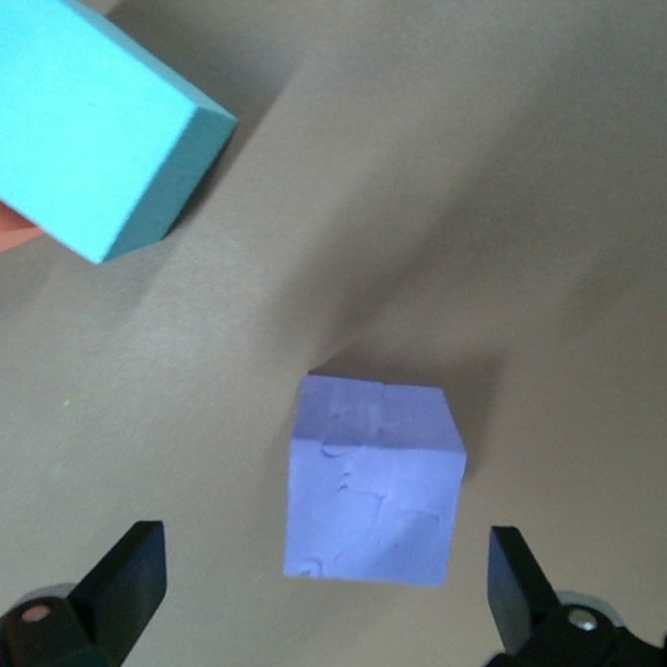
**Question:** Please give the horizontal and the vertical move that line up the jaws with the blue block located at (x=56, y=112).
**Answer:** Left 3 inches; up 5 inches

**Question:** Work out how far the blue block located at (x=56, y=112) is from the camera's viewpoint.
**Answer:** Roughly 6 inches

